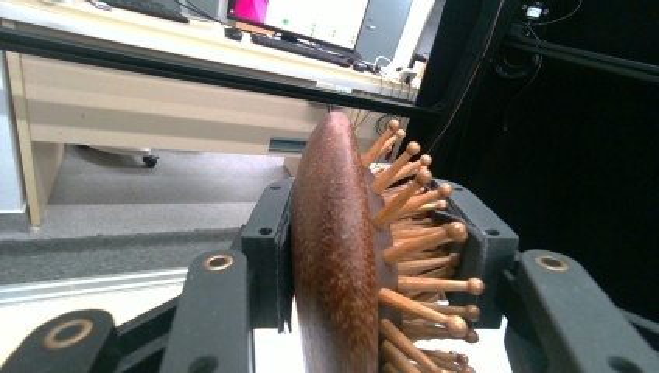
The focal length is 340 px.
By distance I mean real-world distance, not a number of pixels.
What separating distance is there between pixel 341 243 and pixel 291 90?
980 mm

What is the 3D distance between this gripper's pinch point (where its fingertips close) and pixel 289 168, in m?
1.989

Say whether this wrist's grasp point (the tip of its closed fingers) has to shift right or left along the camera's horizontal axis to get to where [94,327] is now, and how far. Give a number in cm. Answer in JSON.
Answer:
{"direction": "left", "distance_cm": 5.1}

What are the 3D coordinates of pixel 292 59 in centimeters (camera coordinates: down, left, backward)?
(-47.7, 13.5, -127.1)

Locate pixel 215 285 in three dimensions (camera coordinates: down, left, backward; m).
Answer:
(0.019, 0.022, -0.065)

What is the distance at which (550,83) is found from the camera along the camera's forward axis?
1.191 m

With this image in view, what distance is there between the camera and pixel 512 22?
1190 millimetres

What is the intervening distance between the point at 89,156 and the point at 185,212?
0.611m

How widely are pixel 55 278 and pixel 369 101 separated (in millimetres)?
1133

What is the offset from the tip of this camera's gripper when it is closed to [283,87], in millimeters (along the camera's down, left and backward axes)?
(-293, 142, -869)

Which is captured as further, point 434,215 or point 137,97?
point 137,97

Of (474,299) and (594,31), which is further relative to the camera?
(594,31)

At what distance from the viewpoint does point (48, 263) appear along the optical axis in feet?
3.450

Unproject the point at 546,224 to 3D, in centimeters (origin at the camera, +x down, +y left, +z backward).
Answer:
(14.3, -79.9, -122.6)

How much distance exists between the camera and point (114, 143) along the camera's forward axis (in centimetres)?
117.0

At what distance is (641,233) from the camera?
38.74 inches

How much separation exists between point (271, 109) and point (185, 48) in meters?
0.390

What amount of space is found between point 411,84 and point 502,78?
42.7cm

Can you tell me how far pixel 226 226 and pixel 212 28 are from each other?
80.6 cm

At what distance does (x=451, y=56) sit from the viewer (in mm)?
1240

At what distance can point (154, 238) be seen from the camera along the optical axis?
1.274m

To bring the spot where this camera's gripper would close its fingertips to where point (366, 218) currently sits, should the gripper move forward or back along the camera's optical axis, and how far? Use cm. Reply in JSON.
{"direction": "back", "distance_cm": 3.7}

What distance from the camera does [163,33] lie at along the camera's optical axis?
1.031 m

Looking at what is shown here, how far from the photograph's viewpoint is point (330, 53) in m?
1.566

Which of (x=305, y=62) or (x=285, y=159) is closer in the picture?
(x=305, y=62)

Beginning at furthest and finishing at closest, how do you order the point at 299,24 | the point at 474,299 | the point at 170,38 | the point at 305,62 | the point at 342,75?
the point at 299,24 > the point at 342,75 > the point at 305,62 > the point at 170,38 > the point at 474,299

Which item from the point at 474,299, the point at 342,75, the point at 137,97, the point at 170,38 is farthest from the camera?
the point at 342,75
